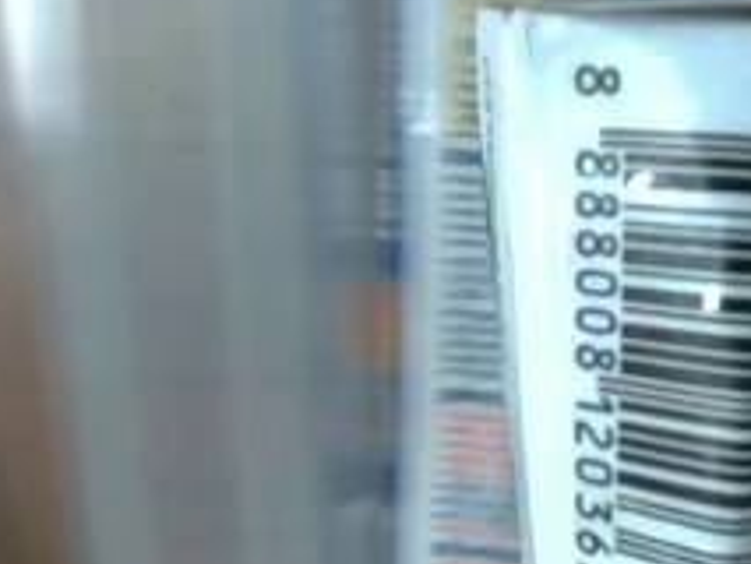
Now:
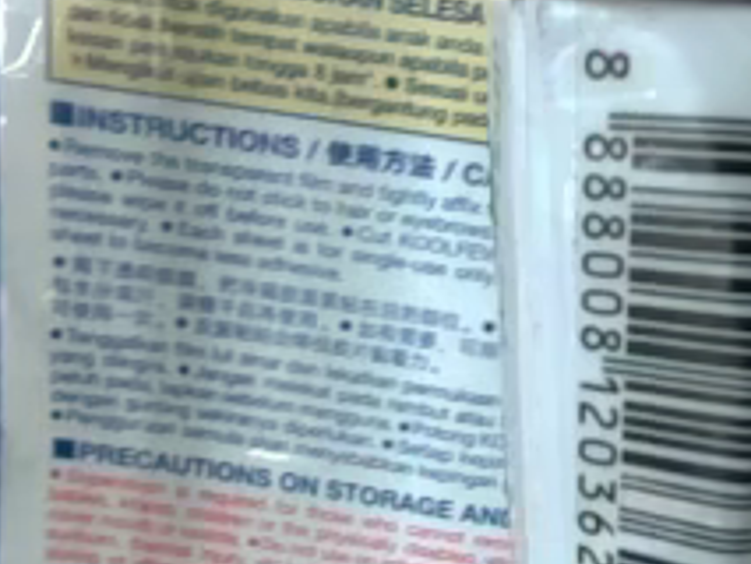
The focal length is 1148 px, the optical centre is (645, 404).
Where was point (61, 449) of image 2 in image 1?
[444, 396]
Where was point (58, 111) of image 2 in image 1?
[446, 155]
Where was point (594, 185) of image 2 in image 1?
moved
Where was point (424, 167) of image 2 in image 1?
hidden
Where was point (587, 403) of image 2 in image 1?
moved
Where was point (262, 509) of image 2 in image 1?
hidden
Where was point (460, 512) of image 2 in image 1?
hidden
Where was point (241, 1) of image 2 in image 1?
hidden
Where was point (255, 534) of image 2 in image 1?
hidden
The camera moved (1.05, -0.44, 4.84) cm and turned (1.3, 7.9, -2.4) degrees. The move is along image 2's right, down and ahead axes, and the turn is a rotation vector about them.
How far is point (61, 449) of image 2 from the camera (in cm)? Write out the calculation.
In image 1: (444, 396)
Lens distortion: small
Without the rotation = (444, 396) rotated by (-1.3, -7.9, 2.4) degrees = (276, 410)
Shift in x = 276 - 61 = 215 px
Pixels from centre = 276 - 645 = -369 px
Depth = (focal length × move right - pixels from centre × move ahead) / shift = (1148 × 1.05 - (-369) × 4.84) / 215 = (1205.4 - (-1785.96)) / 215 = 2991.36 / 215 = 13.9 cm
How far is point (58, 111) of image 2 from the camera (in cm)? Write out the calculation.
In image 1: (446, 155)
Lens distortion: small
Without the rotation = (446, 155) rotated by (-1.3, -7.9, 2.4) degrees = (290, 163)
Shift in x = 290 - 58 = 232 px
Pixels from centre = 290 - 645 = -355 px
Depth = (focal length × move right - pixels from centre × move ahead) / shift = (1148 × 1.05 - (-355) × 4.84) / 232 = (1205.4 - (-1718.2)) / 232 = 2923.6 / 232 = 12.6 cm
